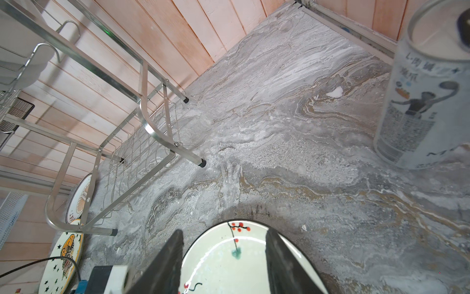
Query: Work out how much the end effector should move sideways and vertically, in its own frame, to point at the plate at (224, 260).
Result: right by 3 mm / down by 144 mm
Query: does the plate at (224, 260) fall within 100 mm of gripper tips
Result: no
